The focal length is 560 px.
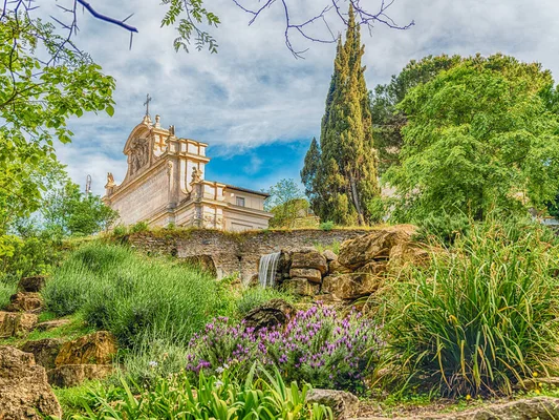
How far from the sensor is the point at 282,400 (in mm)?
3277

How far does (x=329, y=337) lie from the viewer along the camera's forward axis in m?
5.19

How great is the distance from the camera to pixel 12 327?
9.52m

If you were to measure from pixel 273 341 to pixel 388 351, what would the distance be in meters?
1.06

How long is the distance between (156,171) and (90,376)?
1098 inches

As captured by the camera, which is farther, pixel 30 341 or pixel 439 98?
pixel 439 98

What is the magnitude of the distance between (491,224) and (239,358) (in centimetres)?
276

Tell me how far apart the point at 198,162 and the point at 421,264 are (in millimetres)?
27020

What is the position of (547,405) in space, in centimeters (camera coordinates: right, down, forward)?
(146, 106, 304)

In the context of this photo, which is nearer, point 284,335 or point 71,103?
point 284,335

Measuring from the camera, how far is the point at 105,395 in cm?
439

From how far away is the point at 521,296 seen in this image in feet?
14.2

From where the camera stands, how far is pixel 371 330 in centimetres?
520

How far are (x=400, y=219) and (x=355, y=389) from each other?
17278mm

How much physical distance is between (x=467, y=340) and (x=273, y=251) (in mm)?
18474

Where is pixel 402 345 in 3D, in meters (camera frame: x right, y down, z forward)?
(1.04, 1.15, 4.75)

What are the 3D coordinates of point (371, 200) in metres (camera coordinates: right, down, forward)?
(4.22, -0.46, 25.65)

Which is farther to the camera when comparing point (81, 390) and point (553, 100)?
point (553, 100)

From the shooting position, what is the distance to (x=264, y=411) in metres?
3.26

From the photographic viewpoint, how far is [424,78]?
34.6 m

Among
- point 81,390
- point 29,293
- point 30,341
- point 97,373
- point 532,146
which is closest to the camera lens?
point 81,390

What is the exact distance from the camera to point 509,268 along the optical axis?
4.51 metres

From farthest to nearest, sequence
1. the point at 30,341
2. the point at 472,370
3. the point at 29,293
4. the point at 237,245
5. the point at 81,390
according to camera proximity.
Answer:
the point at 237,245 → the point at 29,293 → the point at 30,341 → the point at 81,390 → the point at 472,370
